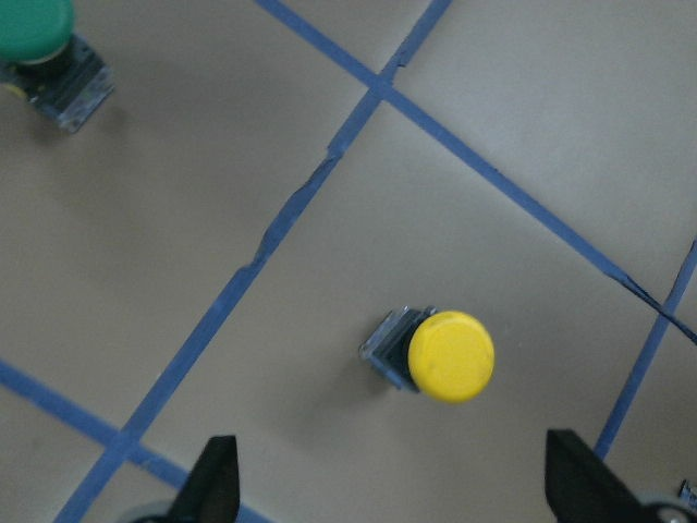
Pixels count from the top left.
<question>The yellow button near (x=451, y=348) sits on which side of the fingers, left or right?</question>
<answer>right</answer>
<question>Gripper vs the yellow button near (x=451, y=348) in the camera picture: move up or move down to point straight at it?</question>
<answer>up</answer>
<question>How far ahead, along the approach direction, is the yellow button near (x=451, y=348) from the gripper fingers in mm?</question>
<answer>54</answer>
